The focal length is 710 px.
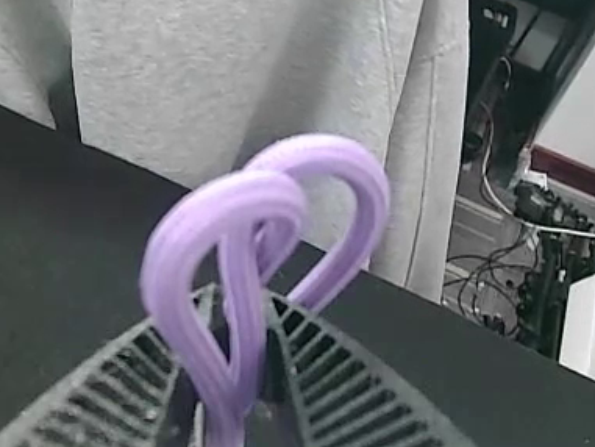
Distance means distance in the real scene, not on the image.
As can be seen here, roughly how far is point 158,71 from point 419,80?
0.217m

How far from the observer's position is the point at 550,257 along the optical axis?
1.591 meters

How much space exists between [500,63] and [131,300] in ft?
5.272

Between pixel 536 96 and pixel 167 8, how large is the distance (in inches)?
63.37

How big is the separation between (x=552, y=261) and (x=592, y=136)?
0.480 meters

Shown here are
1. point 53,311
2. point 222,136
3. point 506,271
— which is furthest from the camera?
point 506,271

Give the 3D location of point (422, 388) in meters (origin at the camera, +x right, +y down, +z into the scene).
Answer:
(0.086, 0.113, 0.495)

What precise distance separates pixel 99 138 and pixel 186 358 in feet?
1.745

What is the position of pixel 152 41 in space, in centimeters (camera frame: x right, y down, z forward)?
(-11.8, -14.7, 56.3)

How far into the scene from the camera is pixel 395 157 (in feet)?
2.061

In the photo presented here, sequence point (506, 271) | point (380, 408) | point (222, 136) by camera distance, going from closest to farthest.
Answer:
point (380, 408), point (222, 136), point (506, 271)

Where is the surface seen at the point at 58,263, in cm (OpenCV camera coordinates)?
(-17.3, 2.9, 51.3)

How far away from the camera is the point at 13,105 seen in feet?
2.054

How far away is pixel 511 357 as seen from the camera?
20.81 inches

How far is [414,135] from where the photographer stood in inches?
24.23

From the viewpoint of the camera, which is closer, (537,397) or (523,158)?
(537,397)

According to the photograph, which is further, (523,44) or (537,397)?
(523,44)

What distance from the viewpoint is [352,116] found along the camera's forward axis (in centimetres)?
58.8

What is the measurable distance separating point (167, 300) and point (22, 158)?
20.35 inches

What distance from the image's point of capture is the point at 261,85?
0.589 m

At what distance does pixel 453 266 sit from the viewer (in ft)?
5.288

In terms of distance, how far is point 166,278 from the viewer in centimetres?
10.8

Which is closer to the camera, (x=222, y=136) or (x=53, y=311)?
(x=53, y=311)
